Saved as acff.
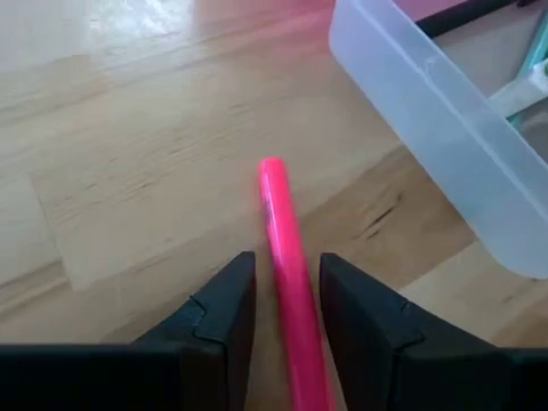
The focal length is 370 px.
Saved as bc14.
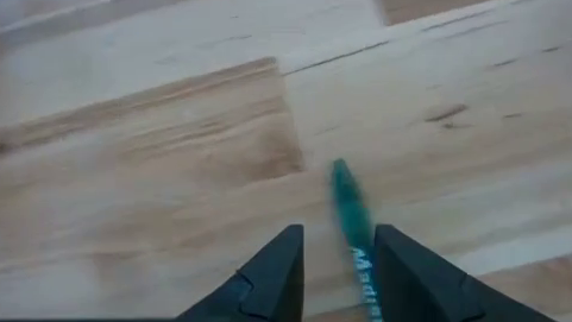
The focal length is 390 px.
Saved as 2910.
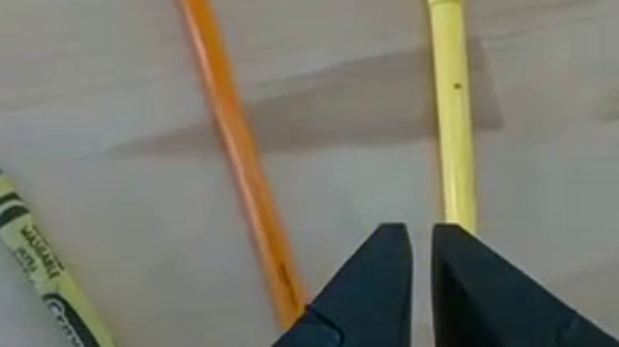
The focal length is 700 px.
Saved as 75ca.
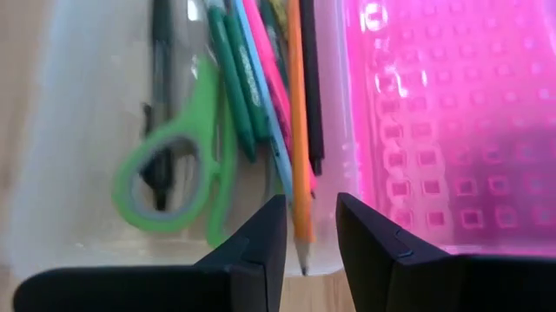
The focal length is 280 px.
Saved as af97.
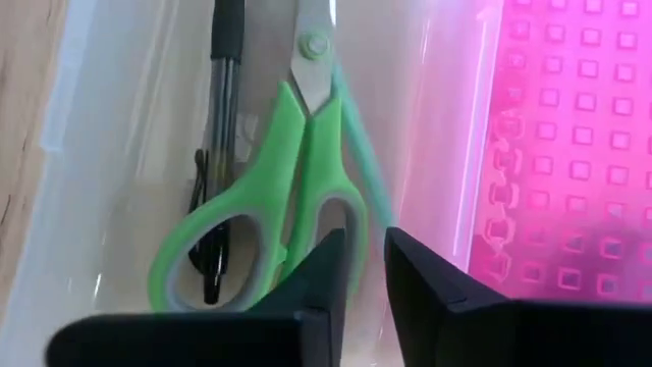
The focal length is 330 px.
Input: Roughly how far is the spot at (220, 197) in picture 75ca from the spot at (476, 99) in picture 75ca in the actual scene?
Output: The estimated distance from the spot at (476, 99) in picture 75ca to the spot at (220, 197) in picture 75ca is 15.9 centimetres.
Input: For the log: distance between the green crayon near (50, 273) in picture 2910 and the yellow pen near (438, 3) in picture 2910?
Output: Between the green crayon near (50, 273) in picture 2910 and the yellow pen near (438, 3) in picture 2910, the distance is 13.7 centimetres.
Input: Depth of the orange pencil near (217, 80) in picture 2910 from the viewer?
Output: The range from the camera to the orange pencil near (217, 80) in picture 2910 is 19.9 centimetres.
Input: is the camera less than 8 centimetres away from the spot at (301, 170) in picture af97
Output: No.
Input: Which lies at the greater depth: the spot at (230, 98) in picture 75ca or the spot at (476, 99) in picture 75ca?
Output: For the spot at (230, 98) in picture 75ca versus the spot at (476, 99) in picture 75ca, the deeper object is the spot at (476, 99) in picture 75ca.
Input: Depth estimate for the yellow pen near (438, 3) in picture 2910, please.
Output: From where the picture was taken, the yellow pen near (438, 3) in picture 2910 is about 21.6 centimetres away.
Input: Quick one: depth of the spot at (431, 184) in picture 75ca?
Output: The spot at (431, 184) in picture 75ca sits 16.0 centimetres from the camera.
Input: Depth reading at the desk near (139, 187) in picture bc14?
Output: Relative to the camera, the desk near (139, 187) in picture bc14 sits at a depth of 13.3 centimetres.
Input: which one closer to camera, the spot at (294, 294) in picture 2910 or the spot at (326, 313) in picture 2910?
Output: In the depth comparison of the spot at (294, 294) in picture 2910 and the spot at (326, 313) in picture 2910, the closer one is the spot at (326, 313) in picture 2910.
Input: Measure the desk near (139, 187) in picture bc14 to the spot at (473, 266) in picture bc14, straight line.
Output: The 3D distance between the desk near (139, 187) in picture bc14 and the spot at (473, 266) in picture bc14 comes to 11.0 centimetres.
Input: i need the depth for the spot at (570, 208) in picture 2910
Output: Looking through the camera, the spot at (570, 208) in picture 2910 is about 22.3 centimetres away.
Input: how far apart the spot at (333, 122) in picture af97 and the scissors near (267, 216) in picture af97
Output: The Euclidean distance from the spot at (333, 122) in picture af97 to the scissors near (267, 216) in picture af97 measures 4.3 centimetres.
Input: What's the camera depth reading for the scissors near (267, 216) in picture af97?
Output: The scissors near (267, 216) in picture af97 lies at roughly 11.1 centimetres from the camera.
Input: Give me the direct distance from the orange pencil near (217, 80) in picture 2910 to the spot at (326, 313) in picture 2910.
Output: The vector from the orange pencil near (217, 80) in picture 2910 to the spot at (326, 313) in picture 2910 has a length of 13.5 centimetres.
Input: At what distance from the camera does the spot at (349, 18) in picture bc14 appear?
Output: The spot at (349, 18) in picture bc14 has a depth from the camera of 13.7 centimetres.
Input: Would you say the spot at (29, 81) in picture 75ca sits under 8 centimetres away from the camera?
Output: No.
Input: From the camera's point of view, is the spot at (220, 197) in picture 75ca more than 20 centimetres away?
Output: No.
